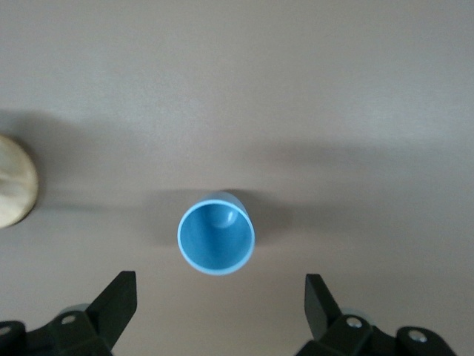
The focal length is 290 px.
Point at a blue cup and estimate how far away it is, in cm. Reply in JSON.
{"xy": [216, 233], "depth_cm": 38.8}
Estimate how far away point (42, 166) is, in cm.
37.6
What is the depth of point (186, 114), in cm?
36.8
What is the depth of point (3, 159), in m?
0.358
